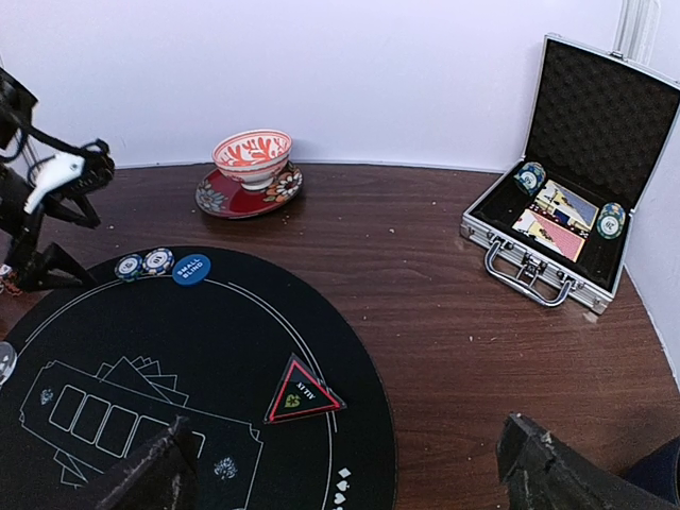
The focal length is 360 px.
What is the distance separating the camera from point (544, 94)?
429 millimetres

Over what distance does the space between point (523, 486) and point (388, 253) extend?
346mm

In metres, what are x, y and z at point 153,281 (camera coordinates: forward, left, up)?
(0.386, 0.227, -0.034)

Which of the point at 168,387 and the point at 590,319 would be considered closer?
the point at 168,387

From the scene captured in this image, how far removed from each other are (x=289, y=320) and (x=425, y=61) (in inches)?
15.92

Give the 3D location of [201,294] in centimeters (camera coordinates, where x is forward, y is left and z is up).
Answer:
(37.0, 15.6, -4.7)

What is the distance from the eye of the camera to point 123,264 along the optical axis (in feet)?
1.287

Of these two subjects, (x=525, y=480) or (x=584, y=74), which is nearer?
(x=525, y=480)

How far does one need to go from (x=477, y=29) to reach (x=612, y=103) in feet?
0.707

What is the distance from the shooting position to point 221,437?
10.19 inches

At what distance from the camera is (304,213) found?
1.557ft

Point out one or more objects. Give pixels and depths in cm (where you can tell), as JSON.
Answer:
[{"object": "patterned bowl", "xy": [251, 154]}, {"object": "open silver-edged case", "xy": [579, 214], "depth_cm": 42.5}]

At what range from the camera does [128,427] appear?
0.840 feet

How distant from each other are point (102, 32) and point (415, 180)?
0.599 meters

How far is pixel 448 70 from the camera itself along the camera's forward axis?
0.472 meters

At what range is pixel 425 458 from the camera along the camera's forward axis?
247 millimetres

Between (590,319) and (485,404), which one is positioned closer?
(485,404)

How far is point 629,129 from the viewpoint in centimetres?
36.2
